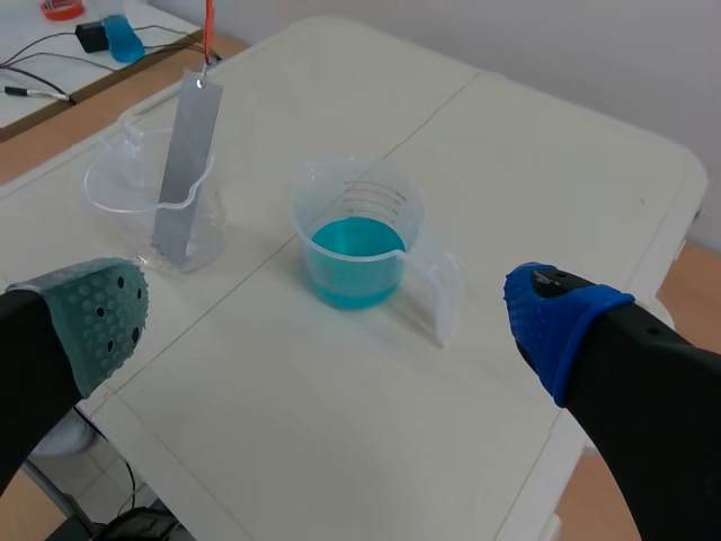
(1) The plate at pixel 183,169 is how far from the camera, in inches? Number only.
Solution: 13.4
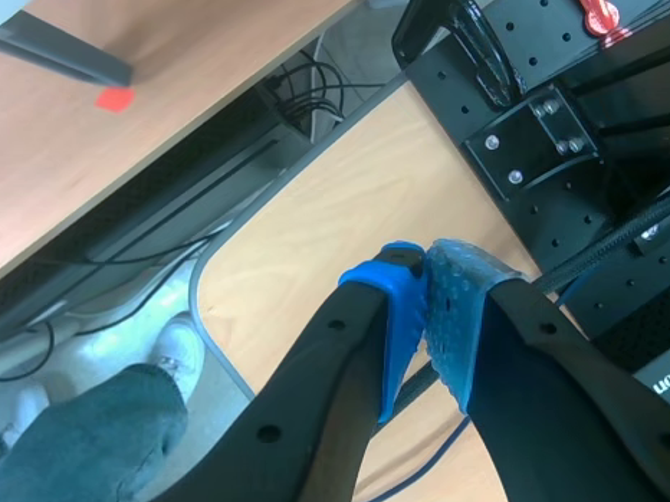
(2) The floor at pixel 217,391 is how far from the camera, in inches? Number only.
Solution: 48.1
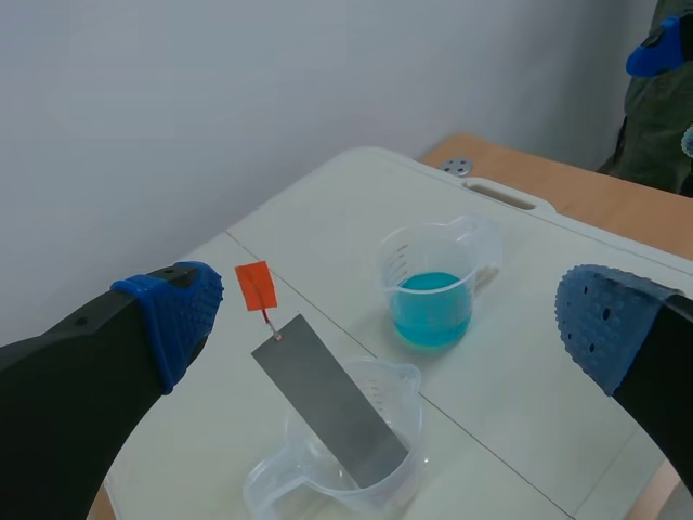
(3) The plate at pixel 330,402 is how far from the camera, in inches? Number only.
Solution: 12.0
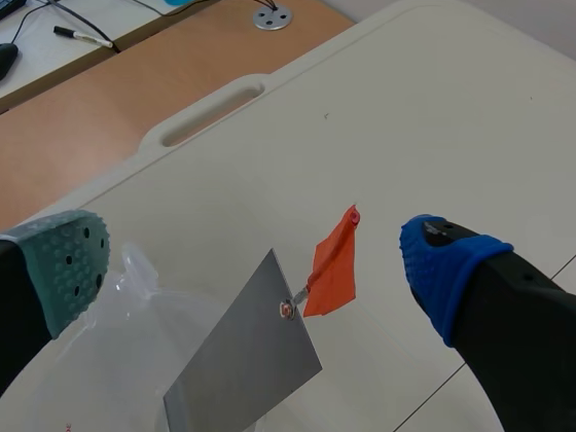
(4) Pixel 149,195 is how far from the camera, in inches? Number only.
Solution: 12.2
